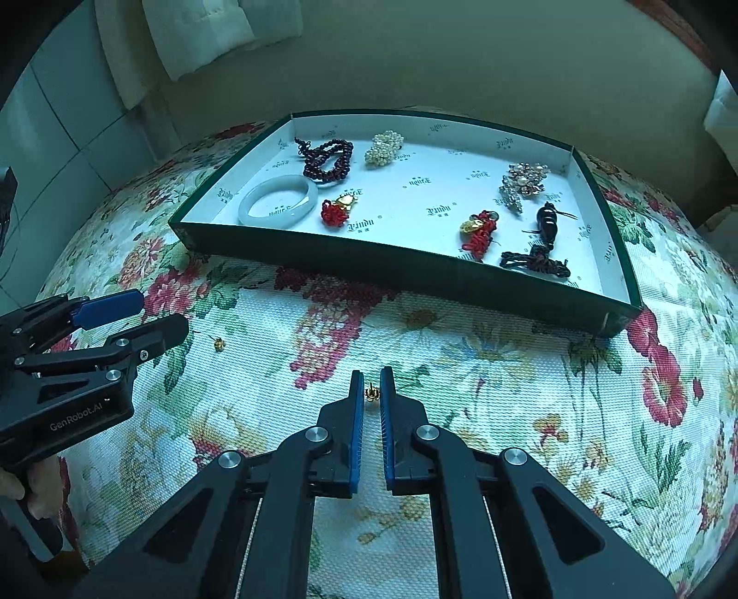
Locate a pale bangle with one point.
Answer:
(278,202)

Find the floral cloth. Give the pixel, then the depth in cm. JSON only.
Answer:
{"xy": [485, 378], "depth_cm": 13.2}

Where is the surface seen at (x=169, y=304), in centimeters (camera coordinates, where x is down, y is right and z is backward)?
(-0.3, -15.4, -17.5)

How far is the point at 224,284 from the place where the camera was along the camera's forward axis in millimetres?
179

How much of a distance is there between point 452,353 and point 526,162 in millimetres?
239

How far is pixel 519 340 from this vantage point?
0.461 feet

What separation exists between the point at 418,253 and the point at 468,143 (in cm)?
20.8

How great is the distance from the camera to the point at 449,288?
148mm

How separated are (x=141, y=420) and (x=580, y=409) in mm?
262

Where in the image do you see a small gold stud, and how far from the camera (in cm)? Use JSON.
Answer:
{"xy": [218, 343], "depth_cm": 15.1}

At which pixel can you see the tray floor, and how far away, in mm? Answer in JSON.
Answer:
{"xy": [429, 198], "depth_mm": 208}

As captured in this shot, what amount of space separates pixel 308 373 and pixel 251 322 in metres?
0.051

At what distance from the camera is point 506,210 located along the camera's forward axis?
19.6cm

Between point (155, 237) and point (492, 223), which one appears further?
point (155, 237)

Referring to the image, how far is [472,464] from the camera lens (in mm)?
59

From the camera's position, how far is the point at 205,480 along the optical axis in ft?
0.166

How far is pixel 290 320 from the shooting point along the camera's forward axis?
0.159 m

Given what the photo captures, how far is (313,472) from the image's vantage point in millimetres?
63

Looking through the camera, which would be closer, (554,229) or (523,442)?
(523,442)

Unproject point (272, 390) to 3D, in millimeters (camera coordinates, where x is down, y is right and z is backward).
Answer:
(43, -52, -137)

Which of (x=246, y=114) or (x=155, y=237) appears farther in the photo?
(x=246, y=114)
